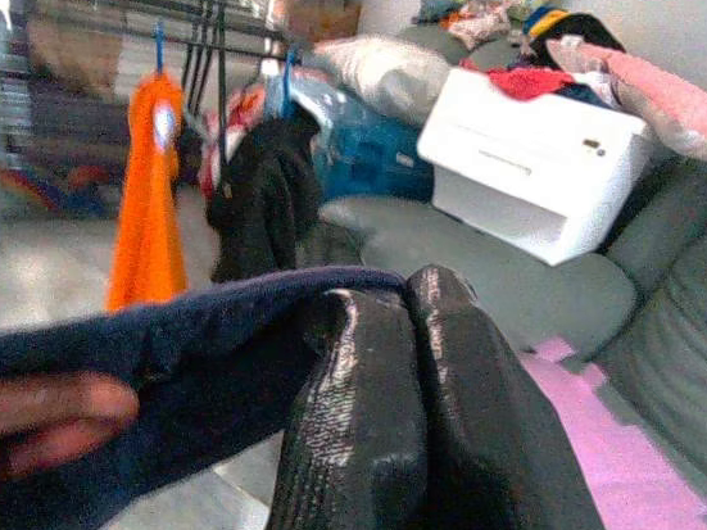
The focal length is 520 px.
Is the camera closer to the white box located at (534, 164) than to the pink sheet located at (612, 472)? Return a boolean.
false
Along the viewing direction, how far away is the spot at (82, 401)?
13.4 cm
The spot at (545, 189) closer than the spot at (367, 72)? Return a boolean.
true
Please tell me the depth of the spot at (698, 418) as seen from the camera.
82.9 cm
